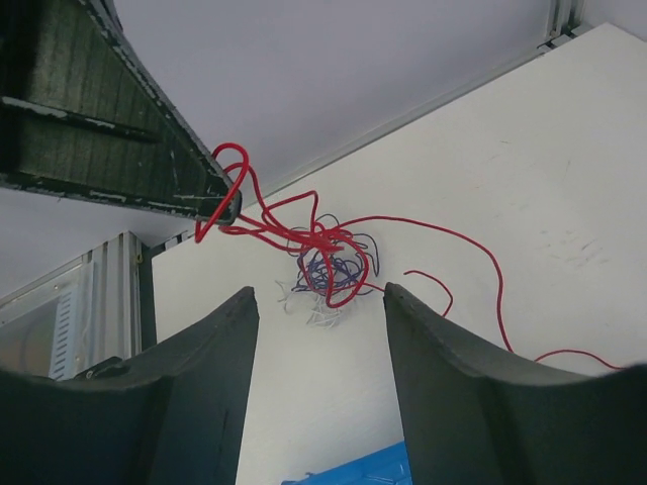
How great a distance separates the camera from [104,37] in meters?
0.12

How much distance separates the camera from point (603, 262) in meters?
0.36

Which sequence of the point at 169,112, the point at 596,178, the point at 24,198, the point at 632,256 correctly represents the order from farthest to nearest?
the point at 24,198
the point at 596,178
the point at 632,256
the point at 169,112

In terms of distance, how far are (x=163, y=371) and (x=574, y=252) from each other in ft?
1.34

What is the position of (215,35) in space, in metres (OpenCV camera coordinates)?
(-0.126, -0.244, 0.451)

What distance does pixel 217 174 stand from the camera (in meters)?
0.13

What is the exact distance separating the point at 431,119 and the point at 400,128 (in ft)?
0.14

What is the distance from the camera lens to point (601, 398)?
3.9cm

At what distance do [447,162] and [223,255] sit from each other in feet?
1.02

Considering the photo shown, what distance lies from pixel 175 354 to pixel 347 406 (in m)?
0.32

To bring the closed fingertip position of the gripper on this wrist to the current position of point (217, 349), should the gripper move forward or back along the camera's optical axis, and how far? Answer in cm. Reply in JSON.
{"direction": "back", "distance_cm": 5.7}

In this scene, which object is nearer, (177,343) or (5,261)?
(177,343)

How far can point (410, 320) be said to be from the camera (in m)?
0.11

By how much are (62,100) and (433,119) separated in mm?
485

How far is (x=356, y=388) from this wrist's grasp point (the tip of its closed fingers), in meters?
0.26

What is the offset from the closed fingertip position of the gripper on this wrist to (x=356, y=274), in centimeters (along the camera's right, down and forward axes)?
(3.6, 1.2, 28.2)

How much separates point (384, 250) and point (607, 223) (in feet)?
0.72

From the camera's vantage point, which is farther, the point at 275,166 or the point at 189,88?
the point at 275,166

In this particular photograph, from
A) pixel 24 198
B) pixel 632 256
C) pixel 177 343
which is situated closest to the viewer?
pixel 177 343

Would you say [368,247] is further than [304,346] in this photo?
Yes

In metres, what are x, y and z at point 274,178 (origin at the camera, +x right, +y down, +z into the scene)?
(-0.081, -0.112, 0.637)

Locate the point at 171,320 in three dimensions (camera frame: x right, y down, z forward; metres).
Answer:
(-0.196, 0.094, 0.503)

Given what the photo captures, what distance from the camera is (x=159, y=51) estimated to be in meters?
0.44

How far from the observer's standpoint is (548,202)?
41.2 centimetres

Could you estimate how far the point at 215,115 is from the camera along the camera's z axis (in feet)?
1.73

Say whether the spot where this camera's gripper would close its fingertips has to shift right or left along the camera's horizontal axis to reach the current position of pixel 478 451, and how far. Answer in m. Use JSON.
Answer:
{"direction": "right", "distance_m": 0.026}

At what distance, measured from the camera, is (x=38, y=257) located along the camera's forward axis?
1.996 feet
